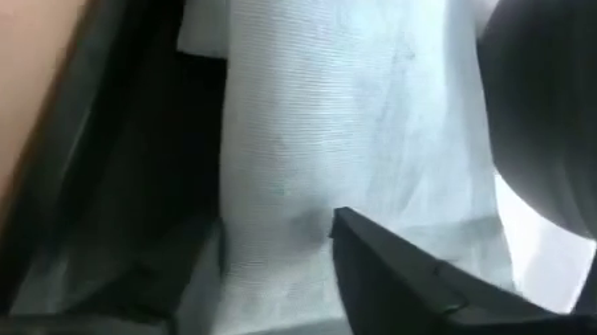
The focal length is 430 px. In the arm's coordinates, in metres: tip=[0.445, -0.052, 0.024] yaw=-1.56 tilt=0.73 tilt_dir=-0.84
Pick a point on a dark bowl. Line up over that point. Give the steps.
Dark bowl: pixel (575, 44)
Going straight down, the gripper lands at: (286, 232)
Offset right in the picture ~ 0.098 m
Offset up in the picture ~ 0.060 m
Picture right, in the arm's axes = (cos(yaw), sin(yaw)) = (cos(-1.56), sin(-1.56)) = (0.011, -1.000)
Picture up, in the arm's axes = (-sin(yaw), cos(yaw)) = (1.000, 0.011)
Move = offset right * picture right + offset up * picture up = 0.098 * (0.011, -1.000) + 0.060 * (1.000, 0.011) = (0.061, -0.097) m
New position = tip + move = (0.445, -0.052) + (0.061, -0.097) = (0.506, -0.149) m
Distance to move = sqrt(0.061**2 + (-0.097)**2) = 0.115 m
Lined up before the move (within 0.02 m)? 0.115 >= 0.02, so no
